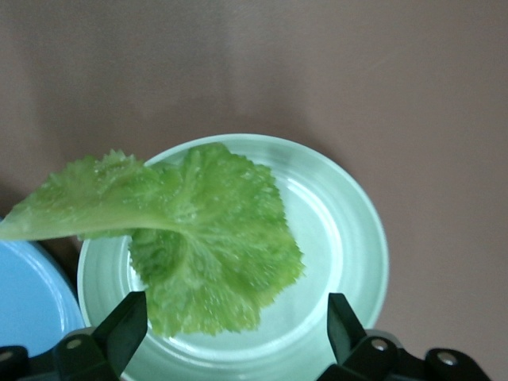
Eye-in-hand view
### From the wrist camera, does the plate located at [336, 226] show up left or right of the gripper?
Right.

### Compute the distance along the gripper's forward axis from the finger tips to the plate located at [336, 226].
2.0 inches.

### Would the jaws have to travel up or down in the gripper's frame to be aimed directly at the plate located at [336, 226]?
Up.

